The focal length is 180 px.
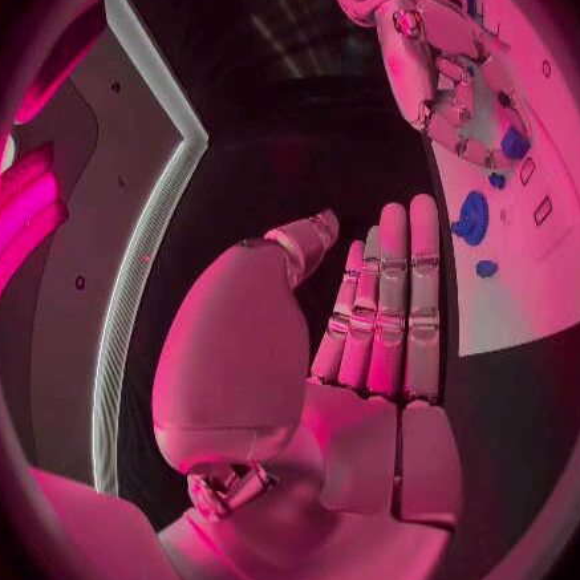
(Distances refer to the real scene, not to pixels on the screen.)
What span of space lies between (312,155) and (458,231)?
3.086 ft

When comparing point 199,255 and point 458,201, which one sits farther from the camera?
point 199,255

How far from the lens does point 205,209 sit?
1.184 m

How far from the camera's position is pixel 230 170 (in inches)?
47.54

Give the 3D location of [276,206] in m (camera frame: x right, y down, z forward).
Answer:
(-0.074, -0.361, 0.921)

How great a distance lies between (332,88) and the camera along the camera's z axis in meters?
0.976

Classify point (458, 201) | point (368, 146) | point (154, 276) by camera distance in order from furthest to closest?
point (154, 276)
point (368, 146)
point (458, 201)

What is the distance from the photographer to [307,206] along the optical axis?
0.846 m

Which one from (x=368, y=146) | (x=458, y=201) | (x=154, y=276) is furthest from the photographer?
(x=154, y=276)

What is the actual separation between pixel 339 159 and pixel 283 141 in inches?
18.21

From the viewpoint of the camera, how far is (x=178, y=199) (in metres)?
1.418

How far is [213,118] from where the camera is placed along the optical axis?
56.30 inches

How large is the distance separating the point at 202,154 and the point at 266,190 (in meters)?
1.206

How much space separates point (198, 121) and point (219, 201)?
110.9cm

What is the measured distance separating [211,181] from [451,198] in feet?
4.982

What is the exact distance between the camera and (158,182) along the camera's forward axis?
1.316 meters

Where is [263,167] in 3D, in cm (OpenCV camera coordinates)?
(-18.1, -63.8, 105.9)

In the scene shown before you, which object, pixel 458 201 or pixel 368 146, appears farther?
pixel 368 146

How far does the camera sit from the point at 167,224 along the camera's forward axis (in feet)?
4.409

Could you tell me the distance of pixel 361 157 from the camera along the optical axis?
0.798 meters

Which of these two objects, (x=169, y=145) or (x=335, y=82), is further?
(x=169, y=145)

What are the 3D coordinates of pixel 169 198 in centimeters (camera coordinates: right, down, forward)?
(-112.4, -65.5, 135.5)

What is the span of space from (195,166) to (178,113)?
516mm
